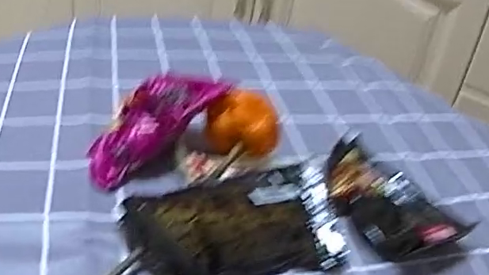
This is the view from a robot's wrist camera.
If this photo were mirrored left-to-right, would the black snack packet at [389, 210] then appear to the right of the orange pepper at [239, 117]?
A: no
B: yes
A
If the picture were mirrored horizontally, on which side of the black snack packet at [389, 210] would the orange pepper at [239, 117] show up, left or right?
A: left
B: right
B
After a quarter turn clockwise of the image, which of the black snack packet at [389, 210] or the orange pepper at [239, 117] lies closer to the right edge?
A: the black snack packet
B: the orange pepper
B
